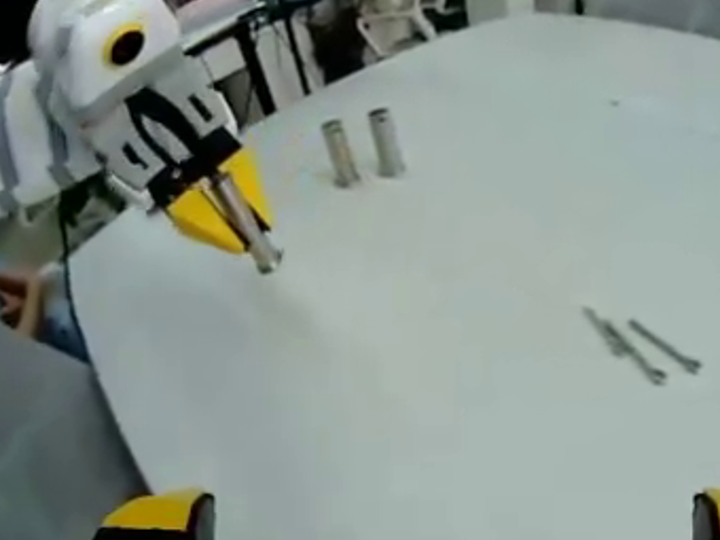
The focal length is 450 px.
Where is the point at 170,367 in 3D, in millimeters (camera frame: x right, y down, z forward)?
(-143, 68, 307)

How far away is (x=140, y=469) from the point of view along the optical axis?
0.244m

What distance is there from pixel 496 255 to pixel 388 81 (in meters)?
0.490

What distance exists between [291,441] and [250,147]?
0.473m

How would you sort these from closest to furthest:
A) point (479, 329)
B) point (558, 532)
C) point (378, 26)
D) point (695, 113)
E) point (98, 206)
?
point (558, 532) < point (479, 329) < point (695, 113) < point (378, 26) < point (98, 206)

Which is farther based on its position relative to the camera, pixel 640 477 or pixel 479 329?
pixel 479 329

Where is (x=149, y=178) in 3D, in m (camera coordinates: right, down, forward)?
(-0.120, -0.052, 0.230)

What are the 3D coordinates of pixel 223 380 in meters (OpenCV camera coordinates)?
(-0.092, 0.071, 0.283)

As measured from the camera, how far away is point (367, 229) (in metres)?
0.366

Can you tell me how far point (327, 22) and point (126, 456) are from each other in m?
2.445

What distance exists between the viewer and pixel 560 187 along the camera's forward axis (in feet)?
1.123

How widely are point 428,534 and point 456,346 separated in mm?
111

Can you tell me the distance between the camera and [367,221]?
0.374 m

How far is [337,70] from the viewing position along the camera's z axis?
2348 mm

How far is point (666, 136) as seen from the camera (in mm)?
370

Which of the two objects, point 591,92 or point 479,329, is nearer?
point 479,329

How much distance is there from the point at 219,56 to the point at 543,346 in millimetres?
2163

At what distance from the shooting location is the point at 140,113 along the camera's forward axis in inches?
9.70

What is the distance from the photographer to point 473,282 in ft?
0.935

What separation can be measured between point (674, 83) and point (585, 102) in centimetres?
17.5

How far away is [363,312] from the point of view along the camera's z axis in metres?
0.294

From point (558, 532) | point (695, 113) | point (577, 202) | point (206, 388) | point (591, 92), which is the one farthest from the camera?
point (591, 92)

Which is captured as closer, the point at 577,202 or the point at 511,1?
the point at 577,202
